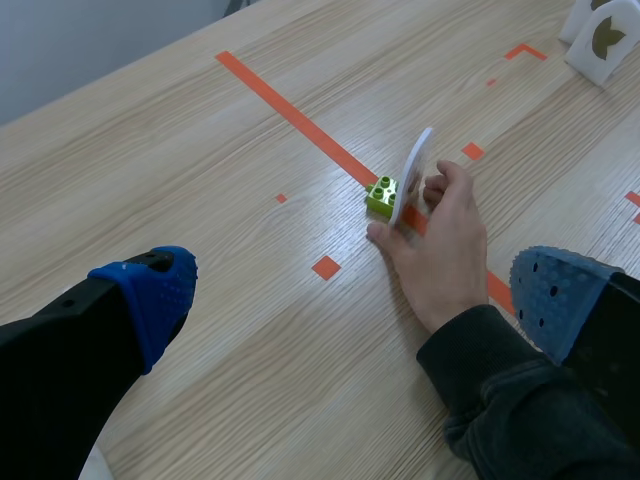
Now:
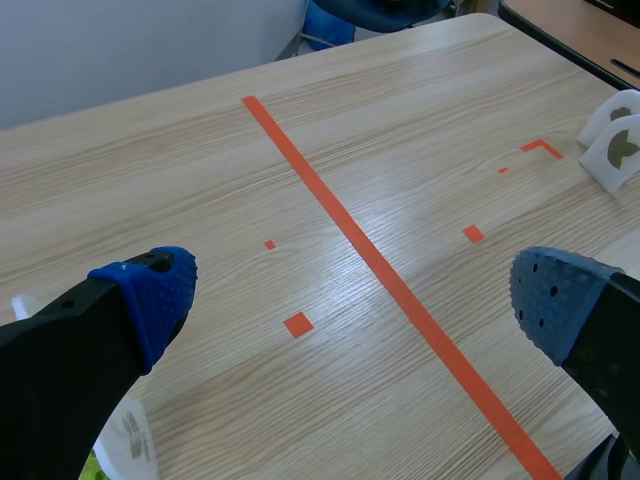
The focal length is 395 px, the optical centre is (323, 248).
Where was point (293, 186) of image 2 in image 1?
[289, 136]
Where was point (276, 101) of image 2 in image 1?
[251, 52]
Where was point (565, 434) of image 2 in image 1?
hidden
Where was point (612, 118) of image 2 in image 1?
[593, 7]
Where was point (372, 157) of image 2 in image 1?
[360, 93]
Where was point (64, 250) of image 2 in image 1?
[84, 242]
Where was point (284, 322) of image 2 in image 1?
[312, 268]
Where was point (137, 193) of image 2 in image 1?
[138, 173]
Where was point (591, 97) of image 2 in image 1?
out of view
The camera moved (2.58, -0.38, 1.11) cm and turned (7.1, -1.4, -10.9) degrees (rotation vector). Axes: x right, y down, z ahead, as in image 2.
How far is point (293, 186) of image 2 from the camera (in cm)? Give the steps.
Match in image 1: (289, 136)
Lens distortion: small
Corrected for the turn = (289, 136) rotated by (-7.1, 1.4, 10.9) degrees = (316, 184)
Parallax in x = 316 - 293 = 23 px
Pixels from centre = 316 - 323 = -7 px
Depth = (focal length * move right - pixels from centre * move ahead) / parallax = (395 * 2.58 - (-7) * 1.11) / 23 = (1019.1 - (-7.77)) / 23 = 1026.87 / 23 = 44.6 cm
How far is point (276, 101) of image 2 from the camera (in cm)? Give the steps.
Match in image 1: (251, 52)
Lens distortion: small
Corrected for the turn = (251, 52) rotated by (-7.1, 1.4, 10.9) degrees = (296, 102)
Parallax in x = 296 - 276 = 20 px
Pixels from centre = 296 - 323 = -27 px
Depth = (focal length * move right - pixels from centre * move ahead) / parallax = (395 * 2.58 - (-27) * 1.11) / 20 = (1019.1 - (-29.97)) / 20 = 1049.07 / 20 = 52.5 cm
